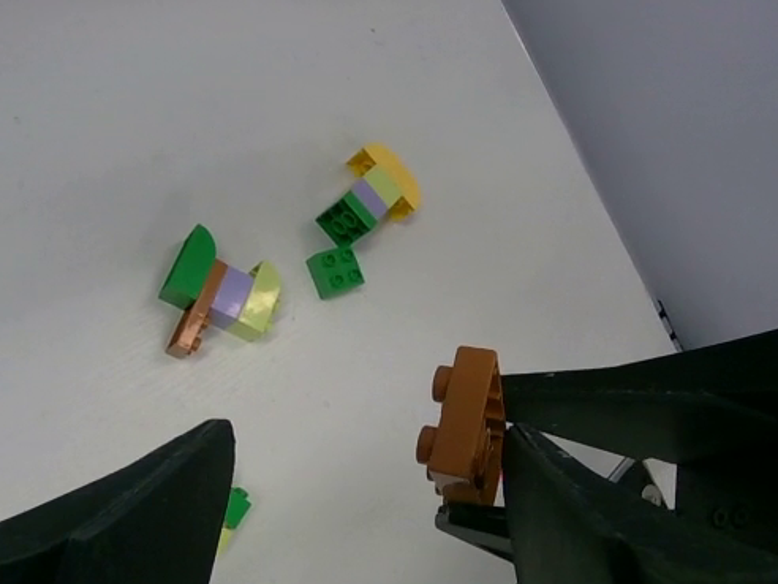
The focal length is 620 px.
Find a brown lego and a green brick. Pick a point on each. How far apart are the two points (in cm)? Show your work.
Brown lego: at (460, 450), depth ≈ 13.7 cm
Green brick: at (334, 268), depth ≈ 45.5 cm
Gap in the image plane ≈ 10.5 cm
Depth gap = 45.5 − 13.7 = 31.8 cm
Distance = √(gap in the image plane² + depth gap²) = √(10.5² + 31.8²) = 33.5 cm
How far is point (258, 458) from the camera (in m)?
0.422
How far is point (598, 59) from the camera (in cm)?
63.5
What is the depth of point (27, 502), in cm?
34.8
